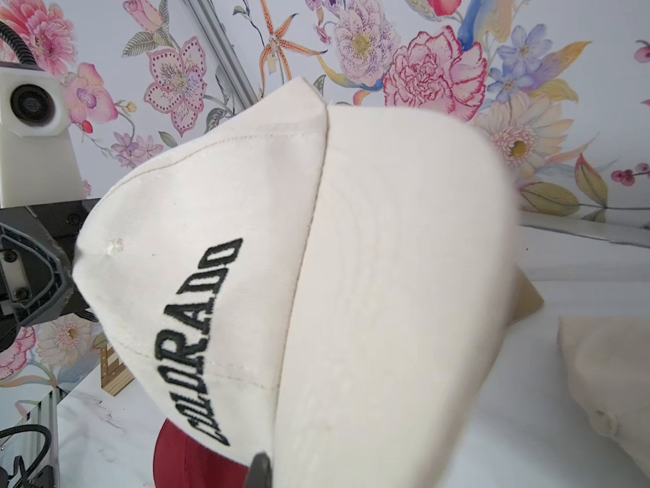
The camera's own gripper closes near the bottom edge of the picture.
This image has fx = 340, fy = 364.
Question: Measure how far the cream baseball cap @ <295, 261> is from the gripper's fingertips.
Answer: roughly 5.7 cm

